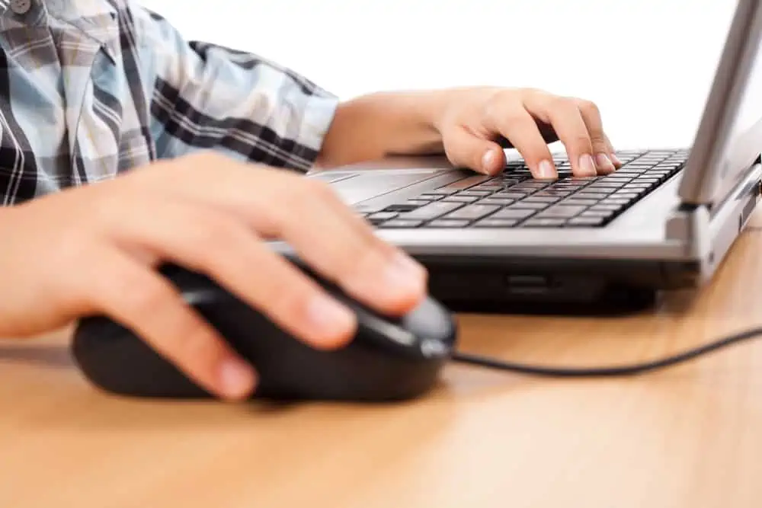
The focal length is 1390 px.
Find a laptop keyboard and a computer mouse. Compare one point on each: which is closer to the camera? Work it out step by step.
Laptop keyboard: at (535, 196), depth ≈ 58.6 cm
Computer mouse: at (276, 350), depth ≈ 43.0 cm
Depths: 43.0 < 58.6
Closer: computer mouse
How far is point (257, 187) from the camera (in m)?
0.43
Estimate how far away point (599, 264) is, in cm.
48.0
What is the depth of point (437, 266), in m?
0.50
